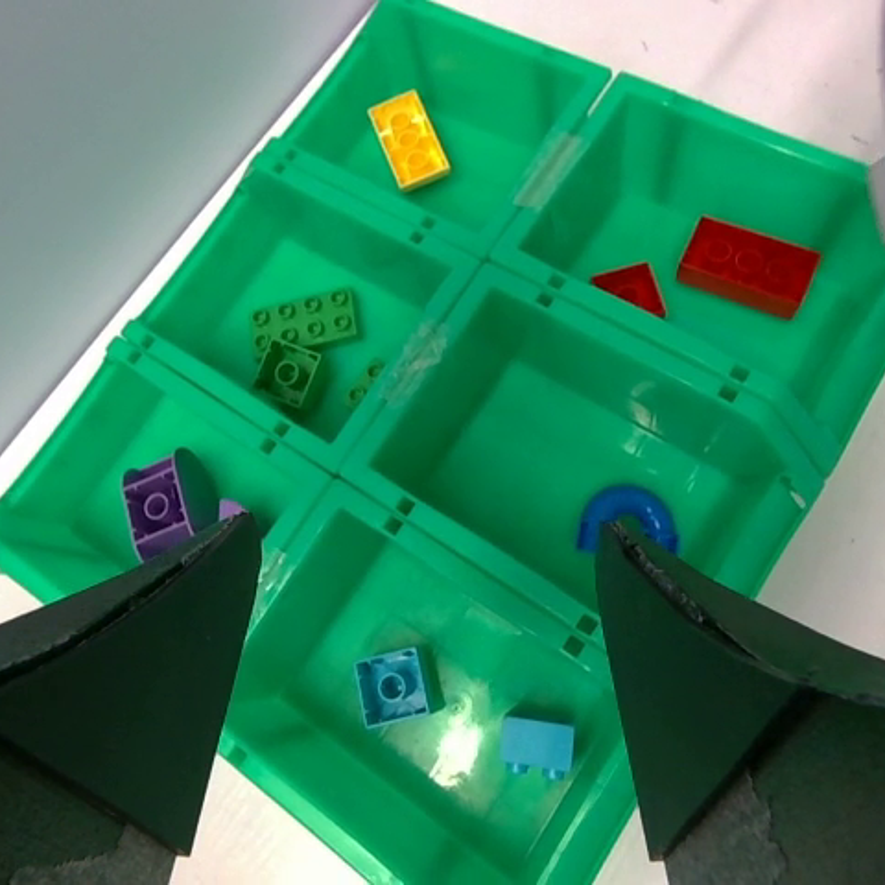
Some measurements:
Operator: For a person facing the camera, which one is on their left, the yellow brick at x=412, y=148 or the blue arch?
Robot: the blue arch
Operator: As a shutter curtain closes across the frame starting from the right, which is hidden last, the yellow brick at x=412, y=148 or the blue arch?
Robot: the yellow brick
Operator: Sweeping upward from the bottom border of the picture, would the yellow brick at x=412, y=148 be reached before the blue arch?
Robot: no
